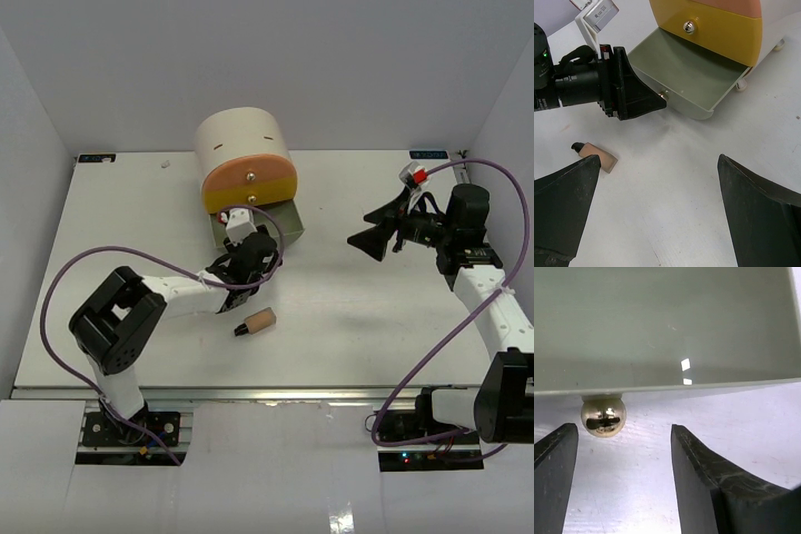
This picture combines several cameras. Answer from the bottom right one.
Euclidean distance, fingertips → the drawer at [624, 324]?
98 mm

